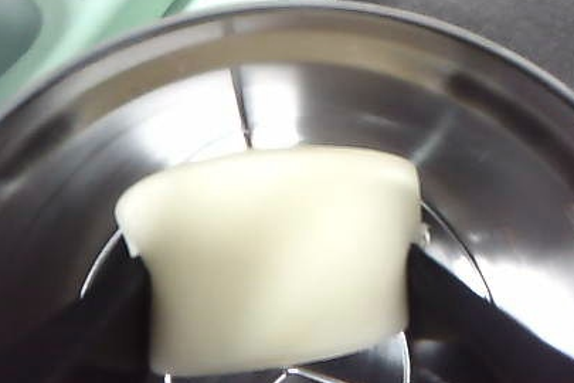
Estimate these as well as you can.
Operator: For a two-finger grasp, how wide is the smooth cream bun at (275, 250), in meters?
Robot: It measures about 0.043 m.
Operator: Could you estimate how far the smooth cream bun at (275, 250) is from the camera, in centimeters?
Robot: Around 10.1 cm.
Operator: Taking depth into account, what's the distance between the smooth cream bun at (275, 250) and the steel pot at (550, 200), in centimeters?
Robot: approx 5.8 cm
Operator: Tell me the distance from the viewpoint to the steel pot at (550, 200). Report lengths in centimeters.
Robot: The depth is 12.4 cm.
